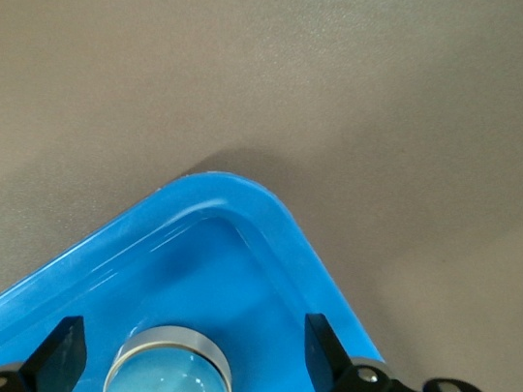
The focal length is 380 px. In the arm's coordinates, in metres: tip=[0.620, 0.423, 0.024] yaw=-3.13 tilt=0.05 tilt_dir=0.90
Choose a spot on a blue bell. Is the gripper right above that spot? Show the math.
Blue bell: at (168, 377)
Spot straight below the gripper: (198, 298)
Error right in the picture: about -0.011 m
Error up in the picture: about -0.021 m
Picture right, in the arm's axes = (cos(yaw), sin(yaw)) = (cos(-3.13), sin(-3.13)) = (-1.000, -0.012)
Picture up, in the arm's axes = (-sin(yaw), cos(yaw)) = (0.012, -1.000)
Move = error right * picture right + error up * picture up = -0.011 * (-1.000, -0.012) + (-0.021) * (0.012, -1.000) = (0.011, 0.021) m
Target = tip + move = (0.620, 0.423) + (0.011, 0.021) = (0.631, 0.444) m
Length of the move = sqrt(0.011^2 + 0.021^2) = 0.024 m
Lined up (within 0.02 m)? 0.024 >= 0.02, so no
